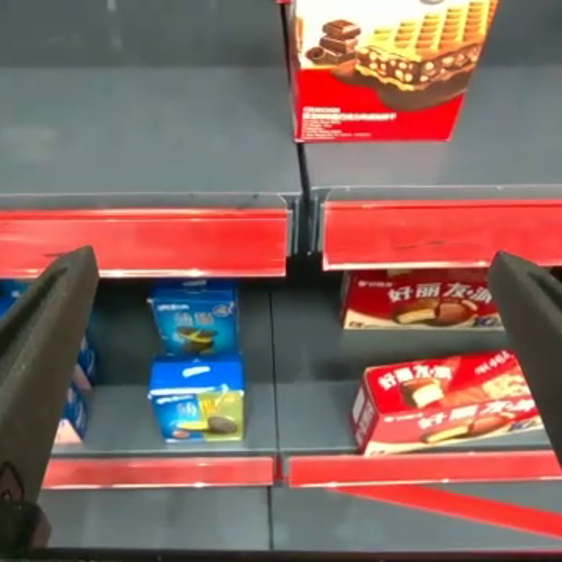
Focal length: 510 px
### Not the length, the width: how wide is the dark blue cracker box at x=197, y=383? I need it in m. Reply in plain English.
Width-wise, the dark blue cracker box at x=197, y=383 comes in at 0.102 m.

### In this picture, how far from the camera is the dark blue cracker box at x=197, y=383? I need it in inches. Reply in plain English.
Measured from the camera, the dark blue cracker box at x=197, y=383 is 21.8 in away.

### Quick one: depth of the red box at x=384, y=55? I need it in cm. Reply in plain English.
The range from the camera to the red box at x=384, y=55 is 27.6 cm.

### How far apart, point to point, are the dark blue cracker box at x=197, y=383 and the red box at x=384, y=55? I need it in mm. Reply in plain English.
The vector from the dark blue cracker box at x=197, y=383 to the red box at x=384, y=55 has a length of 388 mm.

